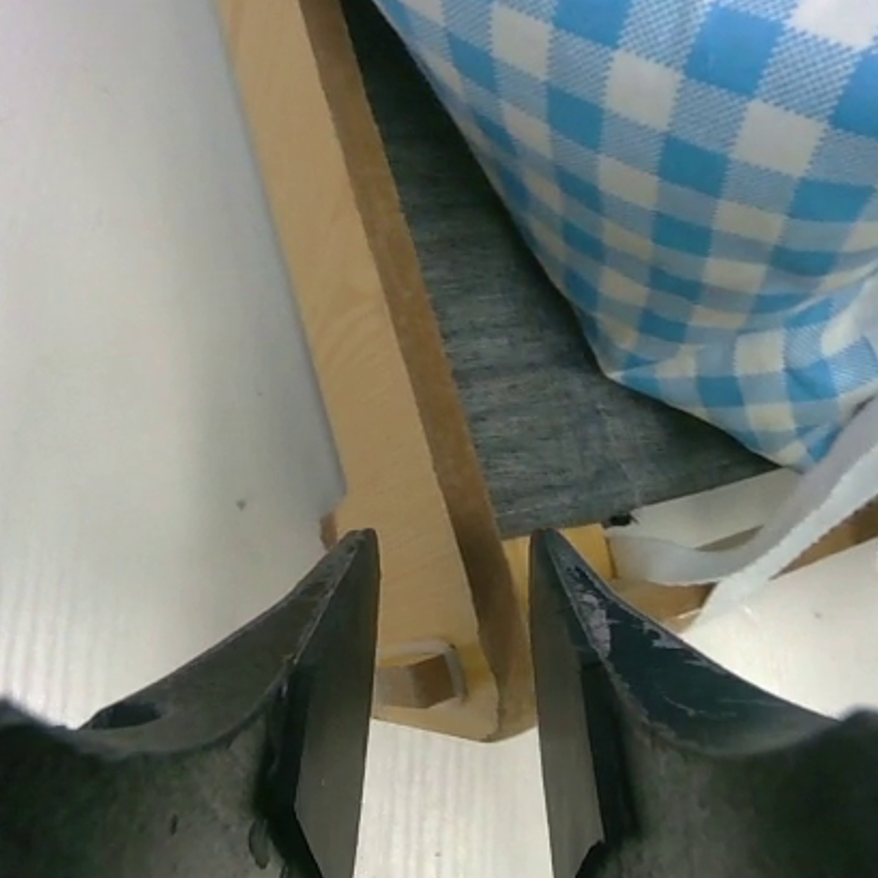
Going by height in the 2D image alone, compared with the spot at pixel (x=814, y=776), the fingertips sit higher.
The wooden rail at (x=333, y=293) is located 0.069 m from the end effector's fingertips.
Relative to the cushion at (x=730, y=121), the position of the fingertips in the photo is lower.
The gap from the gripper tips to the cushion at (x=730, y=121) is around 0.085 m.
